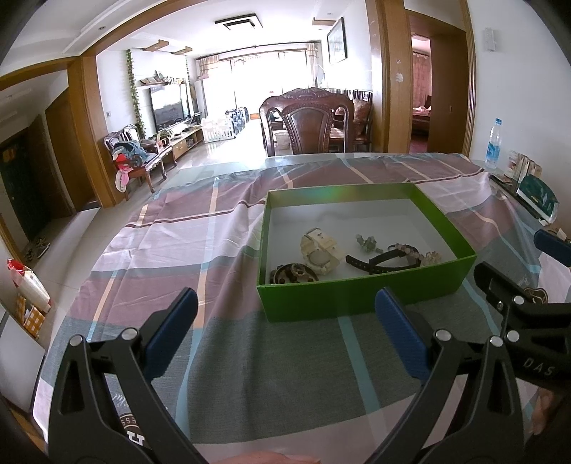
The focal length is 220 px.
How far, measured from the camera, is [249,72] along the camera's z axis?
4.57 meters

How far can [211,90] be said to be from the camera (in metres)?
4.67

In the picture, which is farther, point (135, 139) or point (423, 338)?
point (135, 139)

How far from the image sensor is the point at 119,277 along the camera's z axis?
0.32 m

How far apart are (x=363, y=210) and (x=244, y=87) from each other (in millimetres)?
5753

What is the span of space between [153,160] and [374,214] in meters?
3.11

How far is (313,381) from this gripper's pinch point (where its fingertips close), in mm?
141

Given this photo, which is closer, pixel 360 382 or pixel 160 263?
pixel 360 382

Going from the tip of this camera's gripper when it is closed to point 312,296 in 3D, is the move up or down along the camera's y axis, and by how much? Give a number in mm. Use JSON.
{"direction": "down", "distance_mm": 37}

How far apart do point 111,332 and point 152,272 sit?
13.6 centimetres

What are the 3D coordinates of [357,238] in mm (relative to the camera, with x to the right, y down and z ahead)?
(114, 19, 338)

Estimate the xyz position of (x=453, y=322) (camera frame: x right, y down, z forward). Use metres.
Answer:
(0.221, 0.126, 0.207)

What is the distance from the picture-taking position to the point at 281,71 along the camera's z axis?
4600 millimetres

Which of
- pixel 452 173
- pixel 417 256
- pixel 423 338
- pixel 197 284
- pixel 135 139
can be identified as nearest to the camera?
pixel 423 338

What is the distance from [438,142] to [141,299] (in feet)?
11.79

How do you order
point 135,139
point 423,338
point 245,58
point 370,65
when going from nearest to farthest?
point 423,338
point 370,65
point 135,139
point 245,58

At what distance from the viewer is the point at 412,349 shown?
0.209 ft

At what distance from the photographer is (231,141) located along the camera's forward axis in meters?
4.15

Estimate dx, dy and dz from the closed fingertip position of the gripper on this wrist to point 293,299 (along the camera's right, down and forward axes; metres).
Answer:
(0.009, 0.041, 0.090)

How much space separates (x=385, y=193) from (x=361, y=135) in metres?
2.44

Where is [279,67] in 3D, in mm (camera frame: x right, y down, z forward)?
(-161, -4065, 4558)

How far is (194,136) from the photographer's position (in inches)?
163.77

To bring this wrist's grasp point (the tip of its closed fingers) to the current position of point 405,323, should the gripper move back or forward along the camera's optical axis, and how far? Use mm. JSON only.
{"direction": "back", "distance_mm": 58}

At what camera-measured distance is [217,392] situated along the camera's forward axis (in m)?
0.17

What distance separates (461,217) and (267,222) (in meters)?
0.43

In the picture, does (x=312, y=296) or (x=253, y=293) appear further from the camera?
(x=253, y=293)

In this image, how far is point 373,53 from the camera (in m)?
1.65
